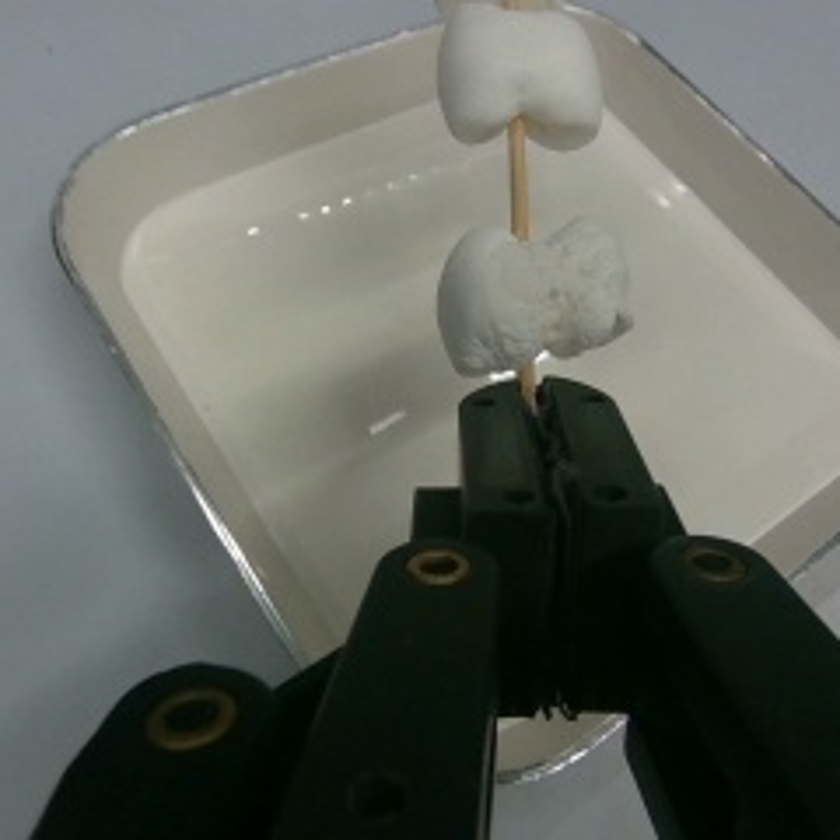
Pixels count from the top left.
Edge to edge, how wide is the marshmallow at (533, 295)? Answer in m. Best guess: 0.013 metres.
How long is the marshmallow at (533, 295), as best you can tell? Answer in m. Estimated 0.023 metres.
